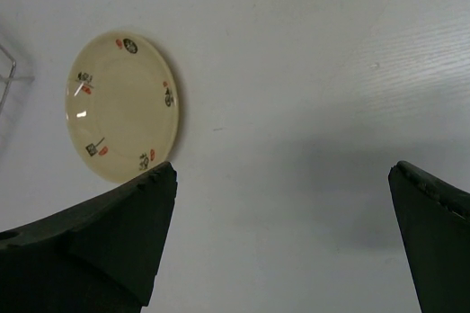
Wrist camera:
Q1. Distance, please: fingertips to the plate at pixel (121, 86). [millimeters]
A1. It measures 274 mm.

